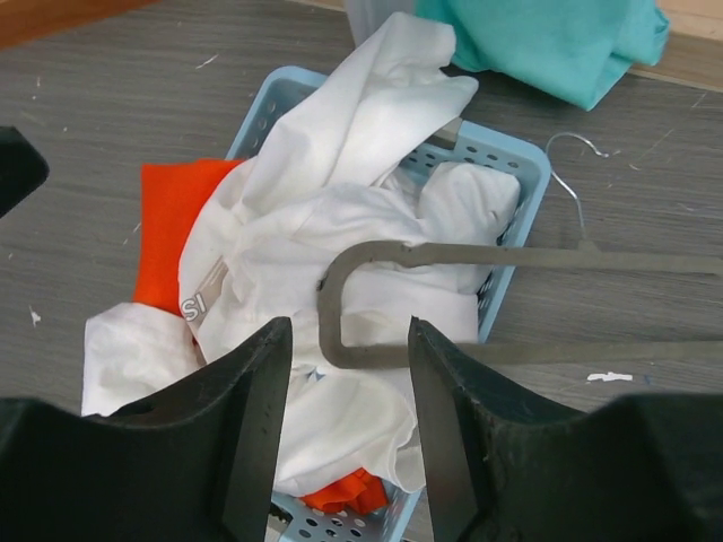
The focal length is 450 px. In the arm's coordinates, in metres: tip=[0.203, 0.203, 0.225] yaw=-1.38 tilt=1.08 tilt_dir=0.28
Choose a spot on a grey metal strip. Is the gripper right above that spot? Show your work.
Grey metal strip: at (382, 356)
Going straight down, the gripper lands at: (378, 341)
Error right in the image ≈ 0.002 m
Error up in the image ≈ -0.007 m
Image right, in the arm's axes = (cos(yaw), sin(yaw)) = (cos(-1.38), sin(-1.38)) = (0.190, -0.982)
Image up, in the arm's axes = (-sin(yaw), cos(yaw)) = (0.982, 0.190)
Move = error right · image right + error up · image up = 0.002 · (0.190, -0.982) + (-0.007) · (0.982, 0.190) = (-0.006, -0.003) m
Target = tip + move = (0.203, 0.203) + (-0.006, -0.003) = (0.197, 0.200) m
Distance to move = √((-0.006)² + (-0.003)²) = 0.007 m
Lined up (within 0.02 m)? 0.007 < 0.02, so yes
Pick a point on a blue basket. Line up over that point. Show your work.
Blue basket: at (480, 146)
Going straight down, the gripper lands at: (378, 341)
Error right in the image ≈ 0.065 m
Error up in the image ≈ 0.129 m
Image right, in the arm's axes = (cos(yaw), sin(yaw)) = (cos(-1.38), sin(-1.38)) = (0.190, -0.982)
Image up, in the arm's axes = (-sin(yaw), cos(yaw)) = (0.982, 0.190)
Move = error right · image right + error up · image up = 0.065 · (0.190, -0.982) + 0.129 · (0.982, 0.190) = (0.139, -0.039) m
Target = tip + move = (0.203, 0.203) + (0.139, -0.039) = (0.342, 0.164) m
Distance to move = √(0.139² + (-0.039)²) = 0.144 m
Already lined up (within 0.02 m)? 0.144 ≥ 0.02, so no
